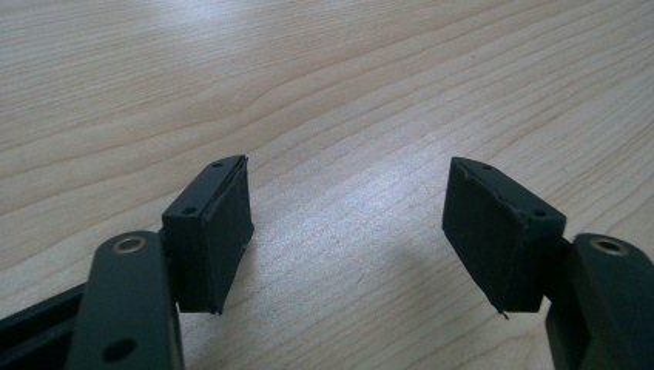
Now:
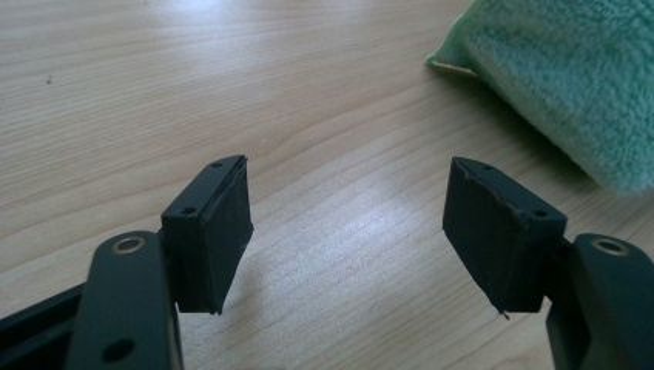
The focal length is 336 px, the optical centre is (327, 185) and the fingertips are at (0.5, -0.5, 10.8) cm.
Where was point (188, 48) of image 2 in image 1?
out of view
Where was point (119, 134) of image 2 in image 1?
[65, 89]
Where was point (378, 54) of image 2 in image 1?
[368, 3]
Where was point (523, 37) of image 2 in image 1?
out of view
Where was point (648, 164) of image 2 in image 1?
out of view
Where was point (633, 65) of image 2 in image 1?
out of view
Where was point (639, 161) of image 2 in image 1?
out of view
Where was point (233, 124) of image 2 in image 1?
[201, 78]
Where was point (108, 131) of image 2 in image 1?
[52, 86]
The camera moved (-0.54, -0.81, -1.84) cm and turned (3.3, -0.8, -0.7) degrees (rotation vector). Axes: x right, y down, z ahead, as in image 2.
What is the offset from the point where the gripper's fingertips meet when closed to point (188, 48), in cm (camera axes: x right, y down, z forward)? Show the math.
Match in image 1: out of view, so can't triangulate
Estimated depth ≈ 18.9 cm
Right of the camera = (x - centre x) * depth / focal length = (188 - 327) * 18.9 / 336 = -7.8 cm
Down from the camera = (y - centre y) * depth / focal length = (48 - 185) * 18.9 / 336 = -7.7 cm
From the fingertips = (right, down, depth) - fingertips = (-7.8, -7.7, 18.9) - (0.5, -0.5, 10.8) = (-8.3, -7.2, 8.1) cm
Would closing now pinch that exact spot? no
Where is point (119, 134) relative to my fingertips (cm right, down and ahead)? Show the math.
Match in image 1: (65, 89)
Lens distortion: small
Corrected for the turn = (65, 89) rotated by (-3.3, 0.8, 0.7) degrees = (77, 107)
Disparity in x = 77 - 119 = -42 px
Pixels from centre = 77 - 327 = -250 px
Depth = (focal length * move right - pixels from centre * move ahead) / disparity = (336 * (-0.54) - (-250) * (-1.84)) / (-42) = (-181.44 - 460) / (-42) = -641.44 / (-42) = 15.3 cm
Right of the camera = (x - centre x) * depth / focal length = (119 - 327) * 15.3 / 336 = -9.5 cm
Down from the camera = (y - centre y) * depth / focal length = (134 - 185) * 15.3 / 336 = -2.3 cm
From the fingertips = (right, down, depth) - fingertips = (-9.5, -2.3, 15.3) - (0.5, -0.5, 10.8) = (-10.0, -1.8, 4.5) cm
Would closing now pinch that exact spot? no
